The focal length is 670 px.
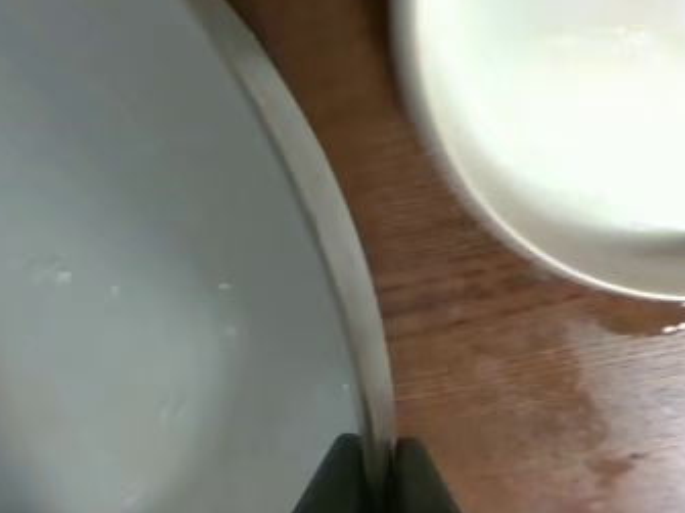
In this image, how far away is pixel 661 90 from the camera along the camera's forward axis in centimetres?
21.1

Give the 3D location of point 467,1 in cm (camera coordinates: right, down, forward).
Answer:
(3.9, -8.0, 20.3)

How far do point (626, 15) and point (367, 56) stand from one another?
0.085 metres

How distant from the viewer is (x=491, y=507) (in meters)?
0.282

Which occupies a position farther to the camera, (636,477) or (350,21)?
(636,477)

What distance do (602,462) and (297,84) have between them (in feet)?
0.634

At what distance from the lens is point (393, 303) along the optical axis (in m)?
0.251

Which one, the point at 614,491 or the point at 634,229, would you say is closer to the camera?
the point at 634,229

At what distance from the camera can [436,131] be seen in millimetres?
218

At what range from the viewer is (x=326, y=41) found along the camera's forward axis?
8.63 inches

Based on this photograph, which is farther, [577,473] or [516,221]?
[577,473]

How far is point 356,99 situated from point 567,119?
7.1 cm

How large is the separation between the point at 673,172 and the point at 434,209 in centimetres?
8.3

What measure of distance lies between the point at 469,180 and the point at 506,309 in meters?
0.056

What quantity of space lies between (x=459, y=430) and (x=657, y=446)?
8.1 cm

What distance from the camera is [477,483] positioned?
278 mm

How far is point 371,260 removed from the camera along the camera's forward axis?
0.246 m

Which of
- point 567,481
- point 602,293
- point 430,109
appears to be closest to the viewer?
point 430,109

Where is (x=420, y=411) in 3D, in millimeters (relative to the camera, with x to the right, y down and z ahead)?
(32, 62, 267)

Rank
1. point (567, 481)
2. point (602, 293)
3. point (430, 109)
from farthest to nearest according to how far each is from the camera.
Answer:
point (567, 481)
point (602, 293)
point (430, 109)

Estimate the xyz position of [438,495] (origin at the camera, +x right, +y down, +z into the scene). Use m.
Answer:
(0.011, 0.027, 0.075)

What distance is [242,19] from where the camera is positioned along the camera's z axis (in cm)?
21.8

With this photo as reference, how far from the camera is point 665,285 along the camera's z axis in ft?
0.743
